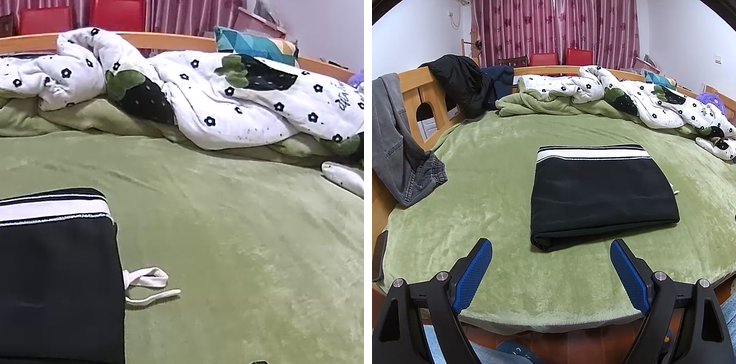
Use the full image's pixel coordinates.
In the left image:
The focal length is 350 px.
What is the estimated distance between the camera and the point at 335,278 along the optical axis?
18.43 inches

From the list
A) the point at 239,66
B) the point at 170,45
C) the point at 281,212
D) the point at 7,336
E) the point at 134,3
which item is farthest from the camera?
the point at 134,3

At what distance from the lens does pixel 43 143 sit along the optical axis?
79.2cm

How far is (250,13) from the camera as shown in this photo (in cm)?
217.1

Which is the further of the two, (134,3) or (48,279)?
(134,3)

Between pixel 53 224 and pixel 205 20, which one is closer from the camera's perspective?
pixel 53 224

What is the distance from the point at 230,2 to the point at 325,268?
8.169 feet

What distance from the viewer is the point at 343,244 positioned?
55.9 centimetres

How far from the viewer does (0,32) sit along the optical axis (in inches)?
81.60

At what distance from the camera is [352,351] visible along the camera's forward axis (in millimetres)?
343

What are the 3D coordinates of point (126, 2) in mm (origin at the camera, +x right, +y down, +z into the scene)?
(-300, -1235, 2147)

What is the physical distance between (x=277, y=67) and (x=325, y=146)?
251 mm

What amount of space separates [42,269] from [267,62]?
2.828ft

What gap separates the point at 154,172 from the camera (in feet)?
2.316

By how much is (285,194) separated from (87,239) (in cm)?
45.7

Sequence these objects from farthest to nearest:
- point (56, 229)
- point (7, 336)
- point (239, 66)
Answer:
point (239, 66) > point (56, 229) > point (7, 336)

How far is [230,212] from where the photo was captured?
0.598 m

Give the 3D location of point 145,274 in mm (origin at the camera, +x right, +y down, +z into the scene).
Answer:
(-44, 111, 413)

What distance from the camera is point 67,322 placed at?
28.4cm

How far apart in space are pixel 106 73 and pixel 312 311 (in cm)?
73.2

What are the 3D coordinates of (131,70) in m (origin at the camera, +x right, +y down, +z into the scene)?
(-0.115, -0.290, 0.867)

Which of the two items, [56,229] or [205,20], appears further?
[205,20]

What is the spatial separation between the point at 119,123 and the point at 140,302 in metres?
0.589
